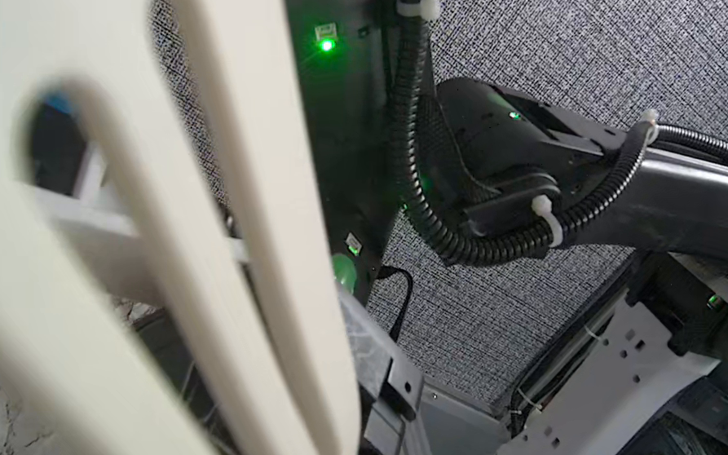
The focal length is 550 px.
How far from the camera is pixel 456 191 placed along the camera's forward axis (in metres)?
0.235

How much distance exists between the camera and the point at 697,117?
70.1 cm

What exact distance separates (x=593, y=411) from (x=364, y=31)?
37.3cm

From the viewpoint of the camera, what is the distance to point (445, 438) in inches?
30.04

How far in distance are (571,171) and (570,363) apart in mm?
661

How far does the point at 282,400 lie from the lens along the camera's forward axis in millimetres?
62

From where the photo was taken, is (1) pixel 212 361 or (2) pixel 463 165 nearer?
(1) pixel 212 361

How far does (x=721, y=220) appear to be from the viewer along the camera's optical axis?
1.054 feet

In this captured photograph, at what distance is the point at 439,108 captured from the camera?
0.227 m

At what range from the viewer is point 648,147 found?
0.283m

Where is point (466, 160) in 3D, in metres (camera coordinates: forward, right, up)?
(0.241, 0.046, 0.028)

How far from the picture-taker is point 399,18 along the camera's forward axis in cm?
19.5

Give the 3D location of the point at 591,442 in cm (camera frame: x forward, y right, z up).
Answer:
(44.6, 18.1, -15.8)

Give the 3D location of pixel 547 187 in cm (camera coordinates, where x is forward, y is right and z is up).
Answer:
(24.1, 8.1, 1.7)

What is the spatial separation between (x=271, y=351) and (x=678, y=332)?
0.421 meters

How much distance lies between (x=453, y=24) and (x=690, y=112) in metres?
0.343

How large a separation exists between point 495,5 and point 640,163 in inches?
15.02

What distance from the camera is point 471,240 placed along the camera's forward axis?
0.237 meters

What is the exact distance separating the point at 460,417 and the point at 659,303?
0.464m

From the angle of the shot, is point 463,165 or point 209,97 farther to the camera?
point 463,165
